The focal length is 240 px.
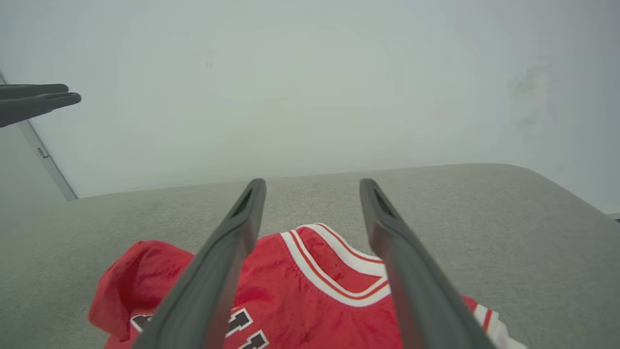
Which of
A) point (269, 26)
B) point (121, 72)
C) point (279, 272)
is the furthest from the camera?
point (121, 72)

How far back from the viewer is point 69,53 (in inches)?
23.54

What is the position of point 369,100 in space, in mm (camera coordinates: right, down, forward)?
(147, -175, 570)

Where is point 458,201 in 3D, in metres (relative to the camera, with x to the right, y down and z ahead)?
(0.219, 0.042, 0.341)

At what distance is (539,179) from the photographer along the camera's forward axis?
384 millimetres

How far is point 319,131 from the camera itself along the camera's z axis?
0.616m

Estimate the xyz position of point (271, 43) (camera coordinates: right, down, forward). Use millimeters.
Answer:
(-86, -298, 542)

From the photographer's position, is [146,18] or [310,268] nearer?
[310,268]

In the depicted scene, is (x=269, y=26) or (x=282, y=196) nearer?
(x=282, y=196)

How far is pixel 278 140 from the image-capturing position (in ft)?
2.096

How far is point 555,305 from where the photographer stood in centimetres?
19.5

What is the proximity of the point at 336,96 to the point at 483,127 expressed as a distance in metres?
0.367

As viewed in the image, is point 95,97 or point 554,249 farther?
point 95,97

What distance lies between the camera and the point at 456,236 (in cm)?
27.9

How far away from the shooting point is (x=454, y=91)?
1.775 feet

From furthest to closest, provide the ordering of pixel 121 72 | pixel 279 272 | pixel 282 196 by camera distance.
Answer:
pixel 121 72
pixel 282 196
pixel 279 272

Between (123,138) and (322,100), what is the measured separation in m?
0.605

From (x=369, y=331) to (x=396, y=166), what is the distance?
0.499 m

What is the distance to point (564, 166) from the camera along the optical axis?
0.582 metres

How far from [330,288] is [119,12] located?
0.762 m

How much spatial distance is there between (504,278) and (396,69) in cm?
46.2

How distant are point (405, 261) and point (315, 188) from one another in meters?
0.364

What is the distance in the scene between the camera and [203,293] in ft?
0.205
